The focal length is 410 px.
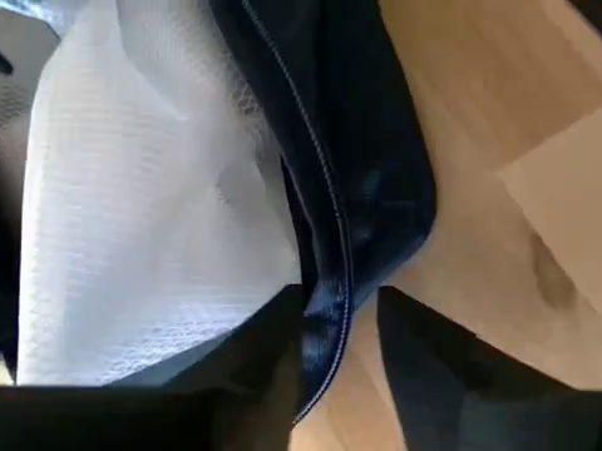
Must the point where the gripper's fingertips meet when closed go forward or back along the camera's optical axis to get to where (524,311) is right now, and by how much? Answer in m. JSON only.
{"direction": "forward", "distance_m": 0.043}

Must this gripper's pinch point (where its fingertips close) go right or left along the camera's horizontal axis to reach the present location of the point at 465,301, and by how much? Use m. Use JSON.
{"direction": "right", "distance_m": 0.055}

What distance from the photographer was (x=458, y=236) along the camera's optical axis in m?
0.163

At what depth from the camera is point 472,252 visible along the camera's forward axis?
16.1 cm

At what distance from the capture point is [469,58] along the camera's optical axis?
163mm

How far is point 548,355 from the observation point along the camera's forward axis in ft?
0.486

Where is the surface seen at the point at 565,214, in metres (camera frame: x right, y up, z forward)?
(0.097, 0.004, 0.147)

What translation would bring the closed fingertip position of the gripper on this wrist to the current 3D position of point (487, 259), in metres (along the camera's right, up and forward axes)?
(0.062, 0.006, 0.049)

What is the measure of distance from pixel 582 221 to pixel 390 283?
7.5 cm

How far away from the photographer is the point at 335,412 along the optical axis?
0.186 meters

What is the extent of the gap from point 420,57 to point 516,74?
0.127 ft

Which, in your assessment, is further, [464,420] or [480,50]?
[480,50]

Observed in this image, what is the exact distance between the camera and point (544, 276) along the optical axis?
0.149 m

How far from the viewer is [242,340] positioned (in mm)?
69

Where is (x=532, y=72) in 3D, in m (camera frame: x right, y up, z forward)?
(0.088, 0.058, 0.152)

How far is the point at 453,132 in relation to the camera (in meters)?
0.165

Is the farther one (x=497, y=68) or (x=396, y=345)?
(x=497, y=68)

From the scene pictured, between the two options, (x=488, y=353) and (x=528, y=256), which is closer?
(x=488, y=353)

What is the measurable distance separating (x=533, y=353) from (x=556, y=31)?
0.396ft

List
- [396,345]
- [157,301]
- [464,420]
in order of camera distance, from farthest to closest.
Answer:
[157,301], [396,345], [464,420]

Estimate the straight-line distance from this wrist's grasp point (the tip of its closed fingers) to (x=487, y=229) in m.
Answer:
0.081

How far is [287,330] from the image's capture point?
0.250ft

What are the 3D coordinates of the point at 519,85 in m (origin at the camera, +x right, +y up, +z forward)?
(0.084, 0.054, 0.154)

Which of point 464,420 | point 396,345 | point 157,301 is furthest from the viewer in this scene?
point 157,301

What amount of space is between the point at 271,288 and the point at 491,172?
0.317ft

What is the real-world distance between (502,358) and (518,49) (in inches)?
5.38
